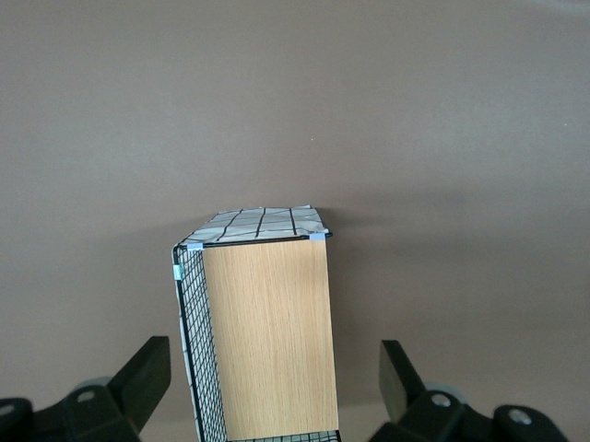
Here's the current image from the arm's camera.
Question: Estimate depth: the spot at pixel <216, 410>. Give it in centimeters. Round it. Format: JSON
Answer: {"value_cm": 41}

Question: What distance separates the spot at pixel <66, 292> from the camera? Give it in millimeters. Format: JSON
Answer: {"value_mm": 567}

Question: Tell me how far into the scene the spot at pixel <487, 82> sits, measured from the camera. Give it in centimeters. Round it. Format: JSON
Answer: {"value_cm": 54}

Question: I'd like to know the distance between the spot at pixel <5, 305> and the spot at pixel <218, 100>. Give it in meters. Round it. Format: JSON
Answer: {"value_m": 0.45}

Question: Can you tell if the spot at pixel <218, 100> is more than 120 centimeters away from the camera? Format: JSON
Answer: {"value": false}

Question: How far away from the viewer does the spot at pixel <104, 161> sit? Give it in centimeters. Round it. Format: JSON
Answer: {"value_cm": 54}

